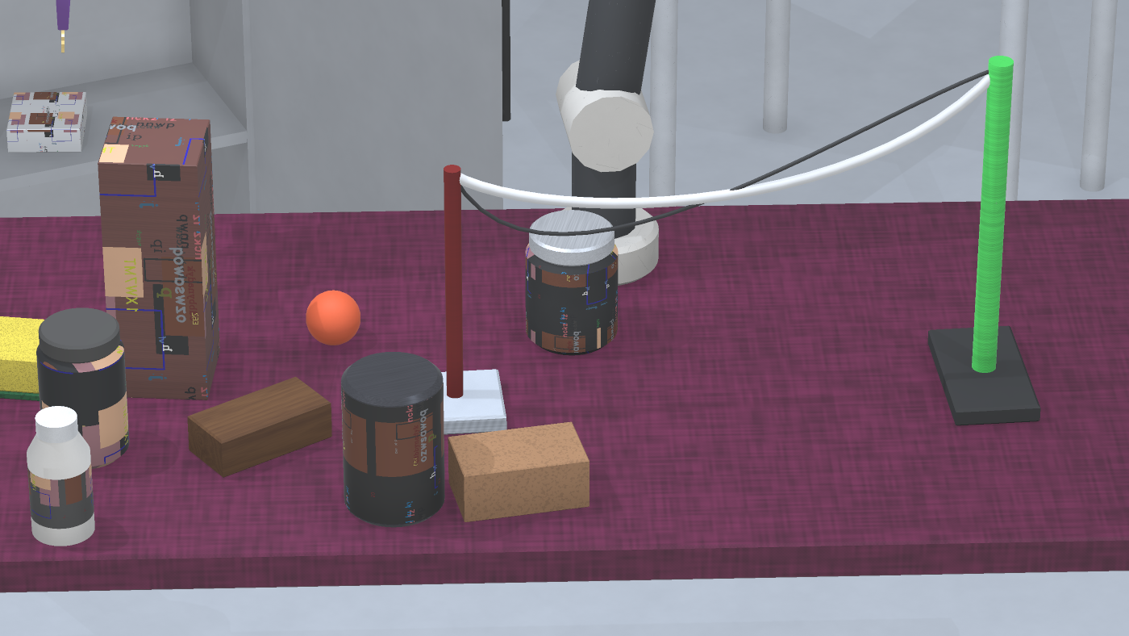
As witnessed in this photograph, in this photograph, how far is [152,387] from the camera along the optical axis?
3425mm

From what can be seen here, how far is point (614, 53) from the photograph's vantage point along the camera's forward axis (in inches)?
137.52

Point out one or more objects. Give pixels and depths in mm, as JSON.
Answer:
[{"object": "block", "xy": [260, 426], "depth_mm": 3335}, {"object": "can", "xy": [393, 439], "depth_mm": 3233}]

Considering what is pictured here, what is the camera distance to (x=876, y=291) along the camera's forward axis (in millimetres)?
3574

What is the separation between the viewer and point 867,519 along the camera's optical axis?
328.6 cm

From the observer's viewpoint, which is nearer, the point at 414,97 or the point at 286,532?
the point at 286,532

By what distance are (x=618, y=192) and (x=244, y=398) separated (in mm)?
375

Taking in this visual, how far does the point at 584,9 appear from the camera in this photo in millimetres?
5464

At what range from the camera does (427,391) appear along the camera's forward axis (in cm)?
323.1

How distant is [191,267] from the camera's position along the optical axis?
3370mm

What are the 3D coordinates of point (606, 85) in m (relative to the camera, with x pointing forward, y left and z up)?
(3.506, -0.033, 0.182)

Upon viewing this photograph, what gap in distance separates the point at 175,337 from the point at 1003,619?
3.948 ft

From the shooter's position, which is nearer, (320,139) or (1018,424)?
(1018,424)

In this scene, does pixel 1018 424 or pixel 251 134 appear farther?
pixel 251 134

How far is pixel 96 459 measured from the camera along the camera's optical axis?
10.939 feet

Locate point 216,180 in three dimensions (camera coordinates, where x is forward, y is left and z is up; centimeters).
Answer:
(484.1, 37.6, 14.8)

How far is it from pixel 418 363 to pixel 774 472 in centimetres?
28.7

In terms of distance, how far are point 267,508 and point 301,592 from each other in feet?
3.526
